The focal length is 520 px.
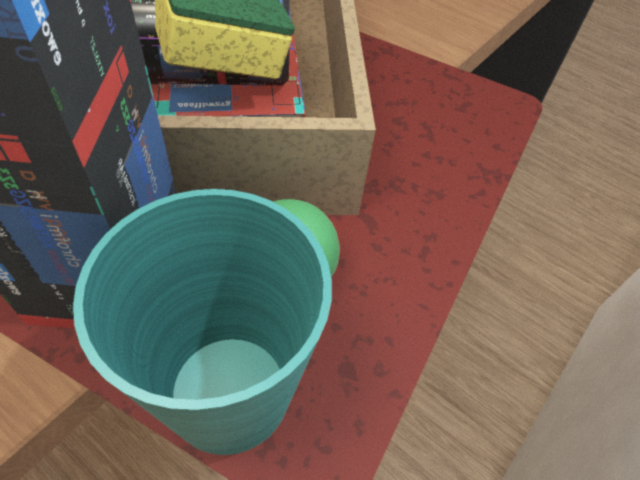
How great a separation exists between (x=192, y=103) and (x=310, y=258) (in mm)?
218

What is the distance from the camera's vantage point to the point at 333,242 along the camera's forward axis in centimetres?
28.0

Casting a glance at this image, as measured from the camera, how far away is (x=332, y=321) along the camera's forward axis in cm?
30.0

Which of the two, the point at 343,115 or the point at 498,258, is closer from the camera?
the point at 343,115

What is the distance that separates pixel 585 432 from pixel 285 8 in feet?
1.918

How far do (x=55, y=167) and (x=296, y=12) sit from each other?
0.358 meters

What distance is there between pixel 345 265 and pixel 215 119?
116 millimetres

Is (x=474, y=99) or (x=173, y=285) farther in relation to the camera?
(x=474, y=99)

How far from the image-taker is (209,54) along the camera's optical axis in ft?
1.019

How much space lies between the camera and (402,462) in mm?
881

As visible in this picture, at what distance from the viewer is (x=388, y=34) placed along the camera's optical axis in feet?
1.560

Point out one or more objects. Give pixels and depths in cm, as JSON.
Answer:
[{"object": "cup", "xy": [206, 313], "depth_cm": 26.3}]

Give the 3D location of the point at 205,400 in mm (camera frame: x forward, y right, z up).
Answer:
(160, -35, -49)

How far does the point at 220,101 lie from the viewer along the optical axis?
14.77 inches

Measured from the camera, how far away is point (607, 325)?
897mm

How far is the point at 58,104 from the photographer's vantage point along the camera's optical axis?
6.26 inches

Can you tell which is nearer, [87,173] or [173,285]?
[87,173]

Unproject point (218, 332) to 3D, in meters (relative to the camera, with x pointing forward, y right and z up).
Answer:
(0.278, -0.054, -0.049)
